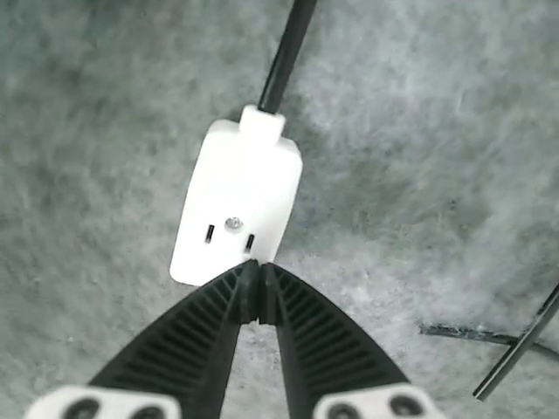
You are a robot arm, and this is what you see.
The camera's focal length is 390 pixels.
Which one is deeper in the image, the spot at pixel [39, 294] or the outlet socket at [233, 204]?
The spot at pixel [39, 294].
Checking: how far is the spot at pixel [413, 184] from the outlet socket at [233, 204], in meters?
Approx. 0.058 meters.
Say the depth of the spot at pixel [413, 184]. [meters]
Approx. 0.127 meters.
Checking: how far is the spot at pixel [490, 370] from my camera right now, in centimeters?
Approx. 16.5 centimeters.
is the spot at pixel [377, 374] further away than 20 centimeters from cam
No.
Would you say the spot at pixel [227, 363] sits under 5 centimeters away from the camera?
No.
